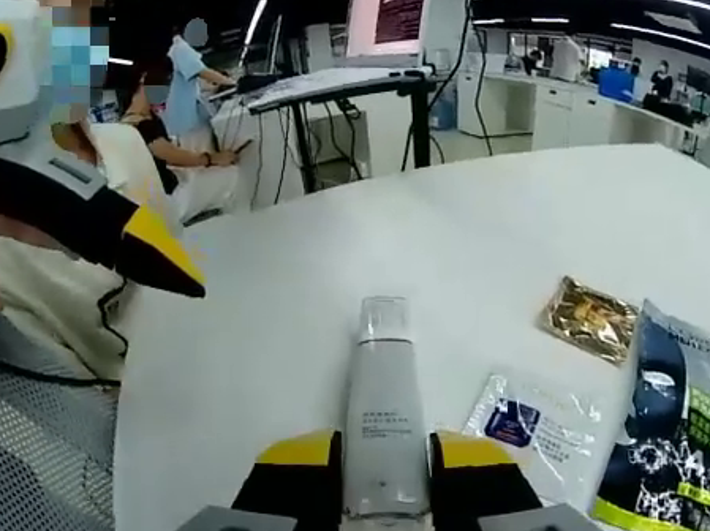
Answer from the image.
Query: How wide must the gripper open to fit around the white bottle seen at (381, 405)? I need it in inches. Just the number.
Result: 1.1
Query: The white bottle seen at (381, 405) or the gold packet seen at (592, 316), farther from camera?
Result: gold packet
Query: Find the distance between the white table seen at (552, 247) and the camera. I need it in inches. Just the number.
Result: 10.4
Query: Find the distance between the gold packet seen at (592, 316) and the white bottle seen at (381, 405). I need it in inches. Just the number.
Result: 6.3
